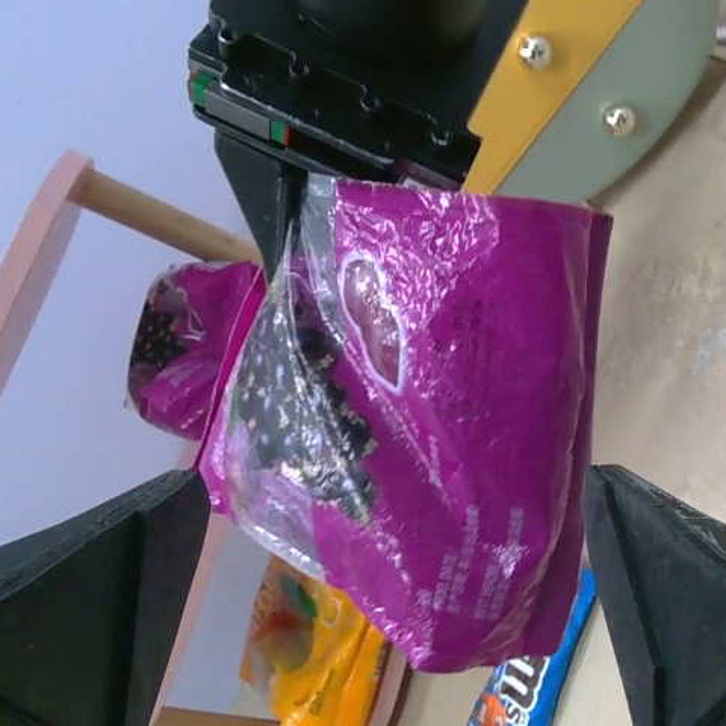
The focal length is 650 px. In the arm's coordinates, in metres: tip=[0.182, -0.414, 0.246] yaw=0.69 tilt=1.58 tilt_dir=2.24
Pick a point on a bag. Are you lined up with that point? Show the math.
Bag: pixel (446, 410)
Spot straight below the gripper: (547, 536)
Offset right in the image: about 0.002 m
Offset up in the image: about 0.026 m
Image right, in the arm's axes = (cos(yaw), sin(yaw)) = (cos(0.69), sin(0.69)) = (0.771, 0.637)
Image up, in the arm's axes = (-sin(yaw), cos(yaw)) = (-0.637, 0.771)
Move = offset right * image right + offset up * image up = 0.002 * (0.771, 0.637) + 0.026 * (-0.637, 0.771) = (-0.015, 0.021) m
Target = tip + move = (0.182, -0.414) + (-0.015, 0.021) = (0.167, -0.393) m
Length of the move = sqrt((-0.015)^2 + 0.021^2) = 0.026 m
Lined up (within 0.02 m)? 0.026 >= 0.02, so no
